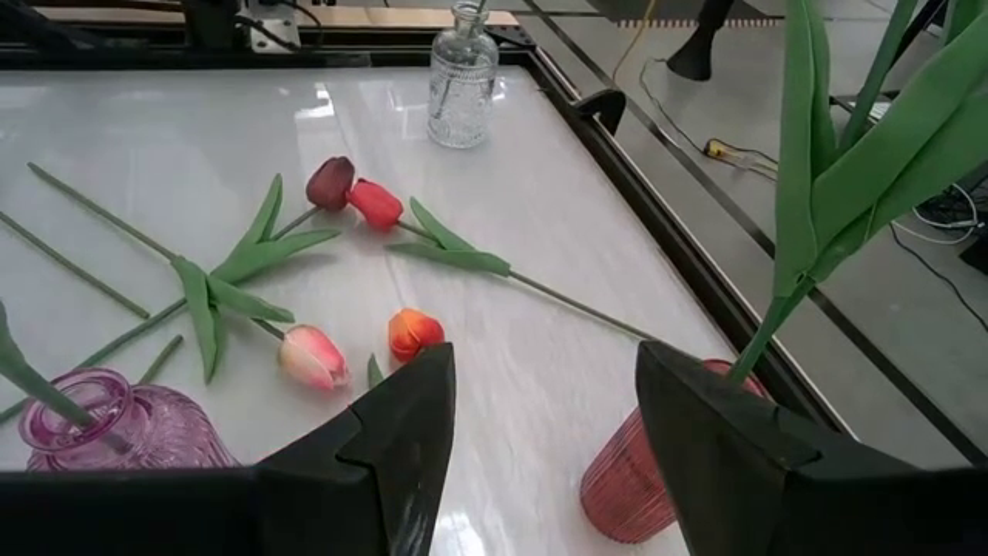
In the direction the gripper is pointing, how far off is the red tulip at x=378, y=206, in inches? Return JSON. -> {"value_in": 11.9}
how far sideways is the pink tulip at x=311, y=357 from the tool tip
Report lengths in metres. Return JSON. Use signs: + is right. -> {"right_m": -0.124}
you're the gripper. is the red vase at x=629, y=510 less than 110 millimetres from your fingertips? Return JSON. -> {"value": false}
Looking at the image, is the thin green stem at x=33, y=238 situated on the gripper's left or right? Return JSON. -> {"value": "left"}
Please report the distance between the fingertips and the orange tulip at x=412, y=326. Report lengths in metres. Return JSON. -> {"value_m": 0.228}
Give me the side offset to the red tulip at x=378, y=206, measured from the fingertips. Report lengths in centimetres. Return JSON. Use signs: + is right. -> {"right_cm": -11.0}
